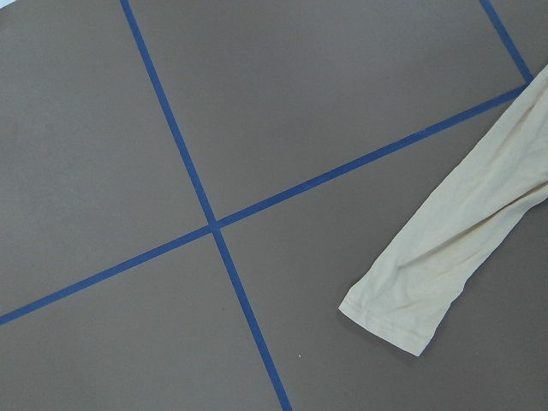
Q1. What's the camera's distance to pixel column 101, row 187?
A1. roughly 49.0 cm

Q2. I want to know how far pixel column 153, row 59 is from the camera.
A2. roughly 50.5 cm

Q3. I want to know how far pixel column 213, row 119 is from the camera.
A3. roughly 48.6 cm

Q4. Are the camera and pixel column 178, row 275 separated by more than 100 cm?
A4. no

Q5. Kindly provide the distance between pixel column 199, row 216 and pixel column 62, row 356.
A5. roughly 23.0 cm

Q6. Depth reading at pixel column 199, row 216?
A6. roughly 47.2 cm

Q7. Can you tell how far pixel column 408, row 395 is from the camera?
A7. roughly 42.3 cm

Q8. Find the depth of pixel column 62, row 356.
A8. roughly 46.8 cm

